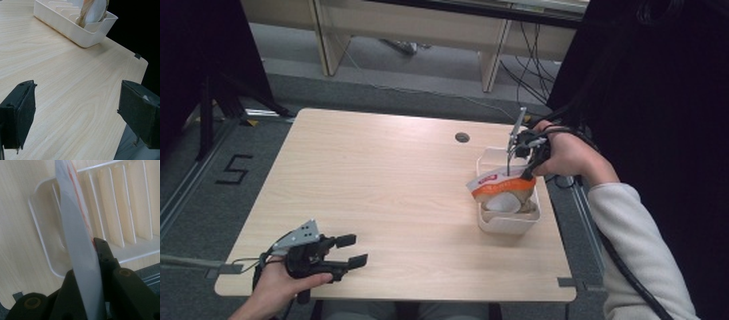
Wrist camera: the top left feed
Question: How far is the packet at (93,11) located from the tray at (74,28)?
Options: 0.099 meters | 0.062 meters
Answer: 0.062 meters

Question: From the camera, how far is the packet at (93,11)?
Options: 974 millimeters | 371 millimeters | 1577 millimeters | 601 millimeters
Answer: 371 millimeters

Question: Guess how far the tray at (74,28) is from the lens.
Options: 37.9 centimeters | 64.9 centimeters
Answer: 37.9 centimeters

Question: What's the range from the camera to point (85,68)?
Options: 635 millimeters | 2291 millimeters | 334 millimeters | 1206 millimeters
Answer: 334 millimeters

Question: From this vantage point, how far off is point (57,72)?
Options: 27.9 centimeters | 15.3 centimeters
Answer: 27.9 centimeters

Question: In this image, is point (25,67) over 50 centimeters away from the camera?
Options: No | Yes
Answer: No

